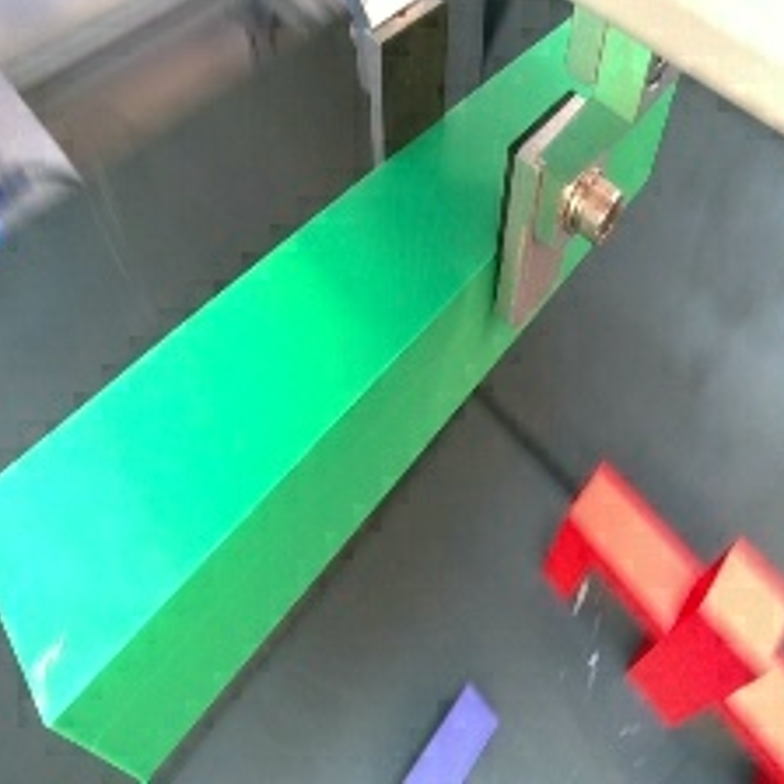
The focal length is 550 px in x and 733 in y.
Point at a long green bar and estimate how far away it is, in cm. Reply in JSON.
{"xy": [145, 551], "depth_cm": 10.2}
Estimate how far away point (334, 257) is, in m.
0.140
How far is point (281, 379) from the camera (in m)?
0.122
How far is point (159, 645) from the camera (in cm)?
10.3
